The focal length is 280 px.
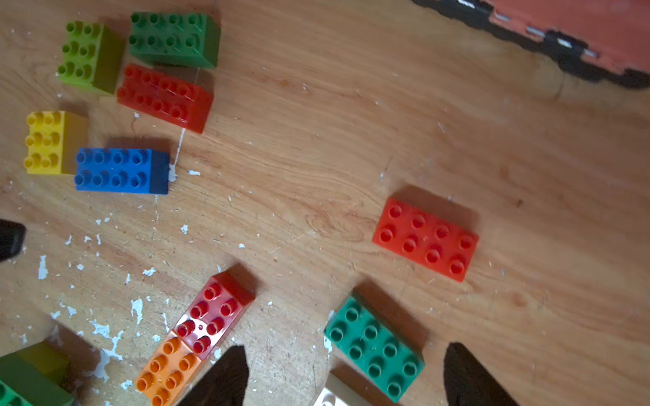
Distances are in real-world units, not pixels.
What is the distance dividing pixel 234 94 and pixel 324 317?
183mm

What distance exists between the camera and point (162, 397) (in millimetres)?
218

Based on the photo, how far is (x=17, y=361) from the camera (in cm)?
24.2

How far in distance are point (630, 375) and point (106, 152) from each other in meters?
0.40

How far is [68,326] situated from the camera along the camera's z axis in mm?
264

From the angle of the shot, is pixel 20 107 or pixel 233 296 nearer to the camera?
pixel 233 296

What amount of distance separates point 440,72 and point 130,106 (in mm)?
245

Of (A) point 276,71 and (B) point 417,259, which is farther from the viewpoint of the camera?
(A) point 276,71

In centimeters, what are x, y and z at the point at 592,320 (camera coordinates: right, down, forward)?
(18.1, 7.4, 17.9)

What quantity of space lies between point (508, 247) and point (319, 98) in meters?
0.17

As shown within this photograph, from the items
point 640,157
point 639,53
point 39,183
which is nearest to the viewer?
point 639,53

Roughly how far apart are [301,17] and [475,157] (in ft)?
0.57

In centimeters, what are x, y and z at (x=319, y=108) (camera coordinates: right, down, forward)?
(-0.4, -7.0, 22.7)

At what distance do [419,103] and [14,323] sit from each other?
391 mm

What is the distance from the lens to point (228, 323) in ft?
0.70

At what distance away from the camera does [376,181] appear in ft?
0.70

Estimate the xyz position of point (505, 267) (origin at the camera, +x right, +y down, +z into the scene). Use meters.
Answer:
(0.128, 0.042, 0.192)

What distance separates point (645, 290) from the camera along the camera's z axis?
17.3cm

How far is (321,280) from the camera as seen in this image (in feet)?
0.72

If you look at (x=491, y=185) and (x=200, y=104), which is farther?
(x=200, y=104)

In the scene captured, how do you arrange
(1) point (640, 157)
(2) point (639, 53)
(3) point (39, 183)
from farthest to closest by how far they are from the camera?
(3) point (39, 183), (1) point (640, 157), (2) point (639, 53)

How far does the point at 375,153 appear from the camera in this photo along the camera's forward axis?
21.6 centimetres

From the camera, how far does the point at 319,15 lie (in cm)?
23.0
